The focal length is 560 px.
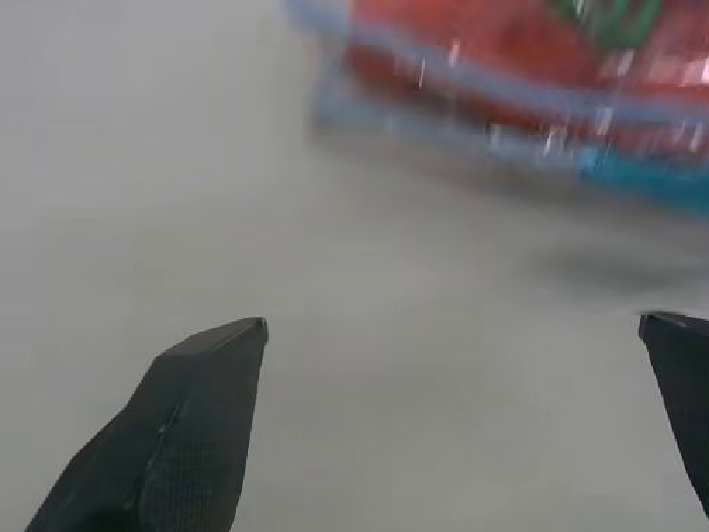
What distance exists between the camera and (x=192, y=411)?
6.8cm

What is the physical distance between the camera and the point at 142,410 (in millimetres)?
65

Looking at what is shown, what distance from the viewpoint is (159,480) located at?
0.06 metres

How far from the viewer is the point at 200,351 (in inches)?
2.99

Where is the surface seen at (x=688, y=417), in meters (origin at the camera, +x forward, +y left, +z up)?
(0.081, -0.052, -0.023)

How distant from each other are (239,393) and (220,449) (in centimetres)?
1.2

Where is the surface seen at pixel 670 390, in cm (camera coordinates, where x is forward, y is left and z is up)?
(8.7, -5.2, -2.1)

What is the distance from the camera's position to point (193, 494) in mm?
66

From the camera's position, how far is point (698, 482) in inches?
3.00

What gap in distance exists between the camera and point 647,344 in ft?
0.31

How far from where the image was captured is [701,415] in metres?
0.08

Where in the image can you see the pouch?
(561, 80)
